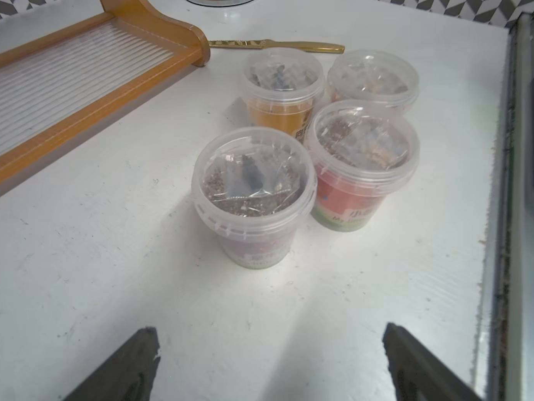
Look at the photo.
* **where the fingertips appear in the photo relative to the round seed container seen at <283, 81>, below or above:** Below
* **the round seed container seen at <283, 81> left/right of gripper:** Right
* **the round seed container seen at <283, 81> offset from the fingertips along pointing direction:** 15.4 cm
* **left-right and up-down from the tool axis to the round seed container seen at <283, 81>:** Right 2.0 cm / up 6.5 cm
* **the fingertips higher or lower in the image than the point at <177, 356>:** Higher
